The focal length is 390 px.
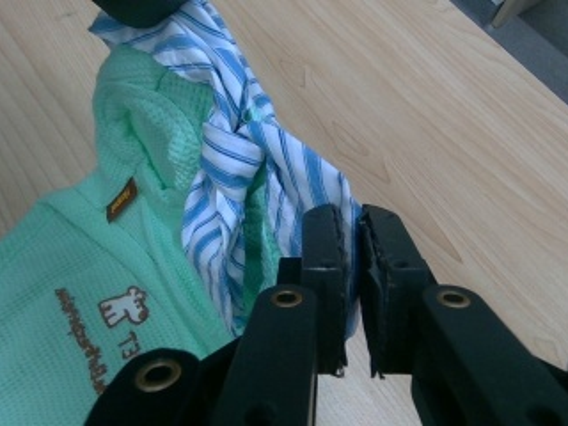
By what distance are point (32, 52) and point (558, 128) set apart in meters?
0.40

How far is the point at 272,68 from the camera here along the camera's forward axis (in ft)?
0.98

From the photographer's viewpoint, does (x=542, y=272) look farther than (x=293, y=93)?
No

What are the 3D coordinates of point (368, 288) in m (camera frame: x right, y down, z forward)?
(0.019, 0.016, 0.083)

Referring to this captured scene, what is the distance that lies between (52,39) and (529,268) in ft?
1.22

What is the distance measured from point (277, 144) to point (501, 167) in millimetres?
247

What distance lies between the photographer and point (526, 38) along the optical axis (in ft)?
3.86

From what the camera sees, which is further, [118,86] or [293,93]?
[293,93]

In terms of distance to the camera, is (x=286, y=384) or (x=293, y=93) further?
(x=293, y=93)

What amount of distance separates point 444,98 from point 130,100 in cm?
24.8

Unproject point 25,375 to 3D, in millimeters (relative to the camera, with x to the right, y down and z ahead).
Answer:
(-125, 79, 198)

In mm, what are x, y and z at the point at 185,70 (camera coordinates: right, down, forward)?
(-27, -40, 109)

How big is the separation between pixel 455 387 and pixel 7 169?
0.28 metres

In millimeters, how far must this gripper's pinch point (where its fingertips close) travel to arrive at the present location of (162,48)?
75

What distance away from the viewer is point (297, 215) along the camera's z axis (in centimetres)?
9.6

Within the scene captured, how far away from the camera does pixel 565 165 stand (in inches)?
11.08

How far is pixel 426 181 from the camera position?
10.49 inches

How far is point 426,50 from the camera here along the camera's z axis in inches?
12.65

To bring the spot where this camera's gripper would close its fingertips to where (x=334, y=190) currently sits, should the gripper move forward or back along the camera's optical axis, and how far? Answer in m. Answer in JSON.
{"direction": "back", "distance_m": 0.024}

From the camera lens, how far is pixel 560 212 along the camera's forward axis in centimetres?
26.4

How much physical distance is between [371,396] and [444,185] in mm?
150

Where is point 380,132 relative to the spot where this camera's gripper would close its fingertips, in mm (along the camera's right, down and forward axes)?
(54, -66, 170)

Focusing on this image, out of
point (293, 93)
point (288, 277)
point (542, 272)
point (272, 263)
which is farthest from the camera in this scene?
point (293, 93)

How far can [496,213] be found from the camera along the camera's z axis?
0.26 metres

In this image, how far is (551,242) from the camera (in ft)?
0.83

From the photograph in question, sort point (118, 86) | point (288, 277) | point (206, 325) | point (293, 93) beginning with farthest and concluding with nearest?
point (293, 93)
point (206, 325)
point (118, 86)
point (288, 277)

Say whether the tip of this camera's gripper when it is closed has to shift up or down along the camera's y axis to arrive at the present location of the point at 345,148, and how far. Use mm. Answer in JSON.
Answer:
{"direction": "up", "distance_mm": 53}
